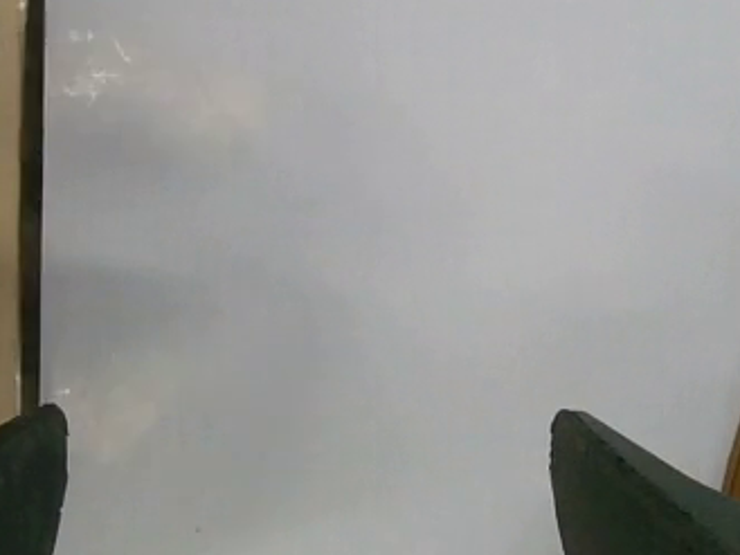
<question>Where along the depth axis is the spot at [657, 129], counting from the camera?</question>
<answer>29.9 cm</answer>
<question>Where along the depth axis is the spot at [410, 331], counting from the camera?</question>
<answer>25.5 cm</answer>
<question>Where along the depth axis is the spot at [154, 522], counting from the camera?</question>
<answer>21.8 cm</answer>
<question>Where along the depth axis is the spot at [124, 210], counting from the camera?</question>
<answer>19.2 cm</answer>
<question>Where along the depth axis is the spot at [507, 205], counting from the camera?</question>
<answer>26.4 cm</answer>
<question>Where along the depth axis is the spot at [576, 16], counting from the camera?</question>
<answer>26.1 cm</answer>
